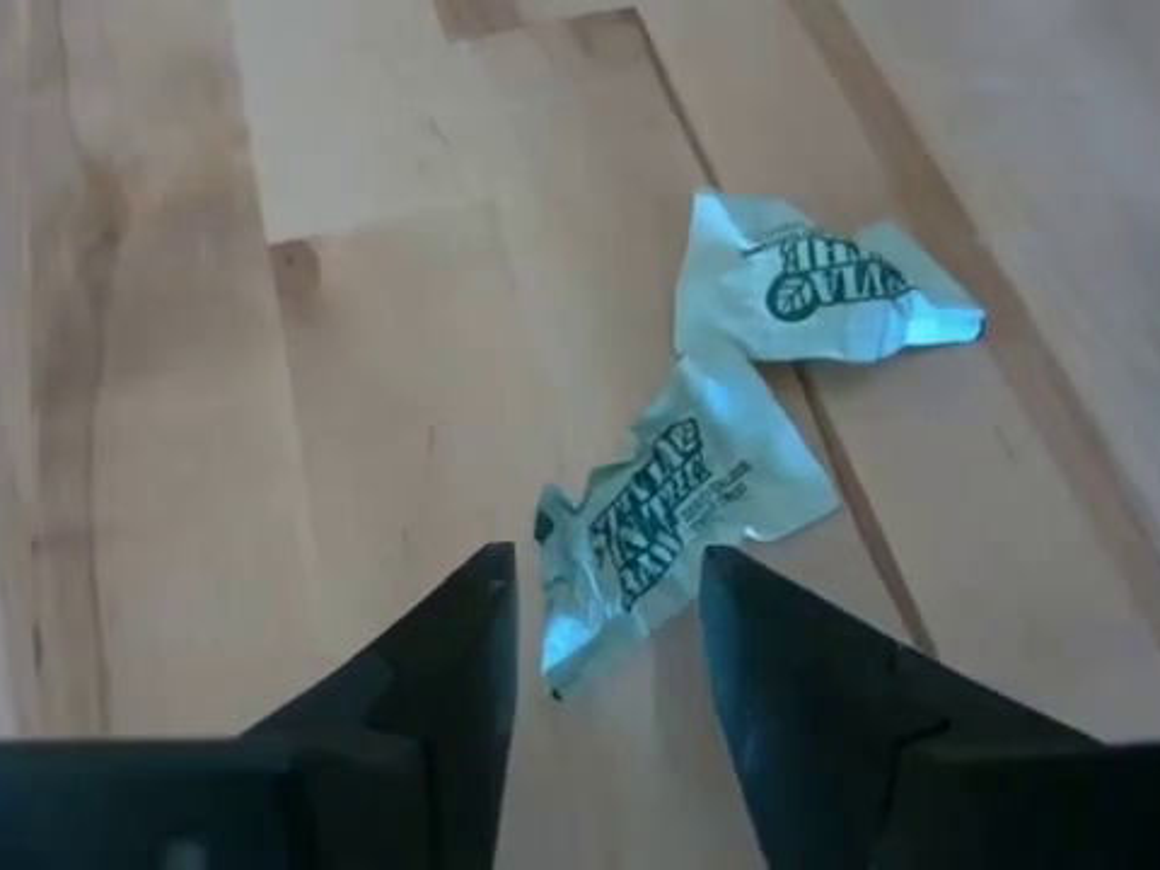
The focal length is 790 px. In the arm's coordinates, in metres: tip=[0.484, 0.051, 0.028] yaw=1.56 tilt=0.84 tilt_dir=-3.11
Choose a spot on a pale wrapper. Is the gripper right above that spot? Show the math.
Pale wrapper: pixel (718, 482)
Going straight down, the gripper lands at: (613, 579)
Gap right in the picture ~ 0.018 m
Gap up in the picture ~ 0.017 m
Picture right, in the arm's axes = (cos(yaw), sin(yaw)) = (cos(1.56), sin(1.56)) = (0.011, 1.000)
Picture up, in the arm's axes = (-sin(yaw), cos(yaw)) = (-1.000, 0.011)
Move = gap right * picture right + gap up * picture up = 0.018 * (0.011, 1.000) + 0.017 * (-1.000, 0.011) = (-0.017, 0.018) m
New position = tip + move = (0.484, 0.051) + (-0.017, 0.018) = (0.467, 0.069) m
Length of the move = sqrt((-0.017)**2 + 0.018**2) = 0.025 m
Lined up (within 0.02 m)? 0.025 >= 0.02, so no
